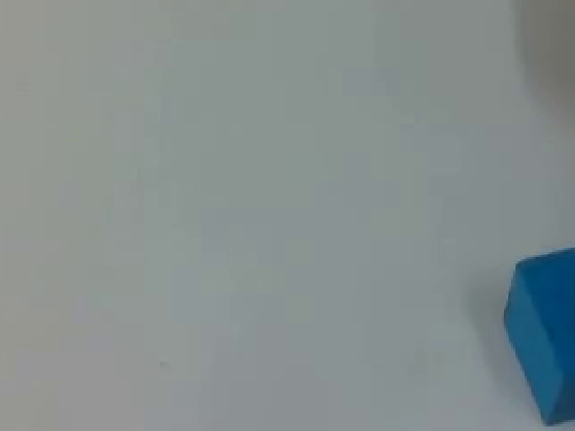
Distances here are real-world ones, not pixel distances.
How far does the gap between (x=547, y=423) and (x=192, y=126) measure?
0.693 feet

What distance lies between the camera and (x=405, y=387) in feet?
1.429

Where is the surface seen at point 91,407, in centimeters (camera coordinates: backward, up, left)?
(-43.8, -7.7, 7.9)

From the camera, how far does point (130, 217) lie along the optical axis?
487mm

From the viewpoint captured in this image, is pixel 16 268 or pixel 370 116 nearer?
pixel 16 268

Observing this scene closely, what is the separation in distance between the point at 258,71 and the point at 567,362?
220 mm

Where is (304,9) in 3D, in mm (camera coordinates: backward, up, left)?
(-551, 104, -9)

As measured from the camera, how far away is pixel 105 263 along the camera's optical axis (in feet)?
1.557

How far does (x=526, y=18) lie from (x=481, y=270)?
0.148m

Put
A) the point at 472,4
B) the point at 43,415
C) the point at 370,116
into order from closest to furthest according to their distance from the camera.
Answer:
the point at 43,415 → the point at 370,116 → the point at 472,4

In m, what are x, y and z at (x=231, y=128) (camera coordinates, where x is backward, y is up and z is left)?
(-0.512, 0.041, 0.026)

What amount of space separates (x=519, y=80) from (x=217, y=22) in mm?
152

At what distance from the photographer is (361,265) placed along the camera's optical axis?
18.42 inches

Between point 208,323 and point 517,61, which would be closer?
point 208,323

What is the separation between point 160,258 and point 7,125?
0.109 metres

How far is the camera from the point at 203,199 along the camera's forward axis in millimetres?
490

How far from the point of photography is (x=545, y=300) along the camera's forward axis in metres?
0.400

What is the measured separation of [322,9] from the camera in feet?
1.807

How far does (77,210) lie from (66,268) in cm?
3.1

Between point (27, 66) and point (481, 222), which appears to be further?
point (27, 66)

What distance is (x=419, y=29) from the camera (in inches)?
21.27

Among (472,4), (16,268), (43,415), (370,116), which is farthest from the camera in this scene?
(472,4)

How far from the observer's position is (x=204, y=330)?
454 mm
